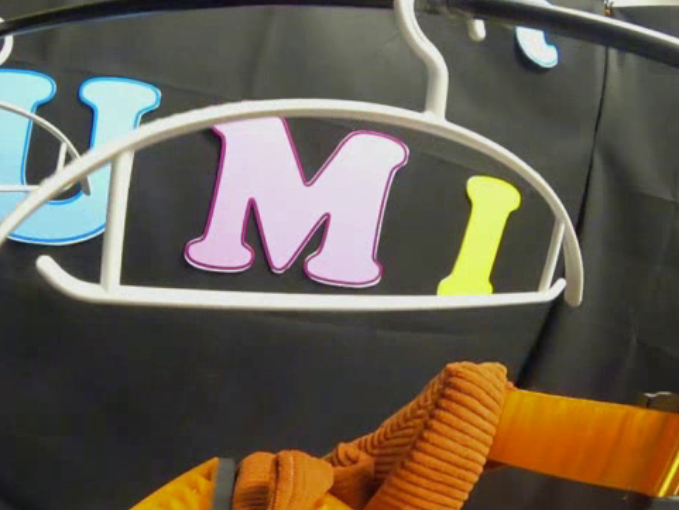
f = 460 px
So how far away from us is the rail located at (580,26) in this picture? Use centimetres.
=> 17
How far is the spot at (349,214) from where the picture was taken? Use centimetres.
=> 78
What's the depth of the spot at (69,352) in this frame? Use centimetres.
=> 63
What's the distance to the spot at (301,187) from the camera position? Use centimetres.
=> 74
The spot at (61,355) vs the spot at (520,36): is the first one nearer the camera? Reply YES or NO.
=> YES.
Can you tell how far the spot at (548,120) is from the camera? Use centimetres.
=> 92
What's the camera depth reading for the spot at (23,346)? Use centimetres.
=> 59
